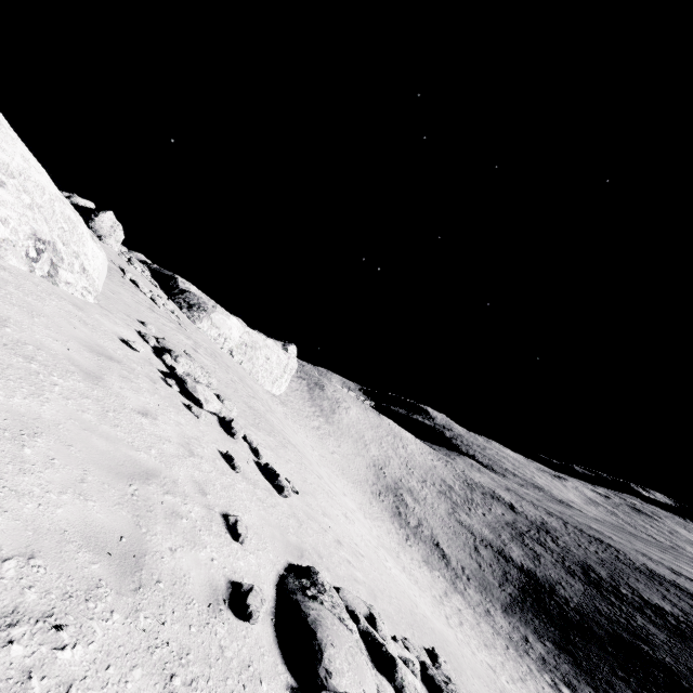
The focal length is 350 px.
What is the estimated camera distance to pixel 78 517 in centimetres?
343

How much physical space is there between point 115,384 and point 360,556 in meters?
11.1

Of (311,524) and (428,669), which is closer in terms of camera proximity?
(428,669)

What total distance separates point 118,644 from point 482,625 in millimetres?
39027

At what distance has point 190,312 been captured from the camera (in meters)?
35.9

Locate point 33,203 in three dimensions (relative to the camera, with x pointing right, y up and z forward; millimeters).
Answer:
(-8036, 3678, 8883)

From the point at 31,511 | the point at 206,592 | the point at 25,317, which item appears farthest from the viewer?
the point at 25,317

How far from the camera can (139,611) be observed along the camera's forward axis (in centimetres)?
310

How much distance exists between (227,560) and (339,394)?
7298 centimetres

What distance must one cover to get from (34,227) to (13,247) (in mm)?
933

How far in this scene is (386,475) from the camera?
185 feet

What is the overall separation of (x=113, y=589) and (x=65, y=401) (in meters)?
3.04

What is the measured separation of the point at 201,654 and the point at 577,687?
41.6 m

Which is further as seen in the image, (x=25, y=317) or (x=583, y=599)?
(x=583, y=599)

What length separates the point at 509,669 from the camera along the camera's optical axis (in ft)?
81.6

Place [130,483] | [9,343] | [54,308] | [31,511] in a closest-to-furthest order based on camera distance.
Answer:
[31,511], [130,483], [9,343], [54,308]

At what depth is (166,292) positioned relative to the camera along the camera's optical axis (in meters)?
37.1

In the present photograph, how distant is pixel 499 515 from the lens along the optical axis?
66.0 m

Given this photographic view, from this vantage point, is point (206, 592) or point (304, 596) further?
point (304, 596)

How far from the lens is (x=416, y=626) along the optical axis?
12.2 meters

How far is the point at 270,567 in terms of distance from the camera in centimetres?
592

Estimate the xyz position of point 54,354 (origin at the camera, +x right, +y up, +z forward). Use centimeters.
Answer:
(-500, -14, 594)

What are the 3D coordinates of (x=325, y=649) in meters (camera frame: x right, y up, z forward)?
(-0.27, -3.86, 4.41)
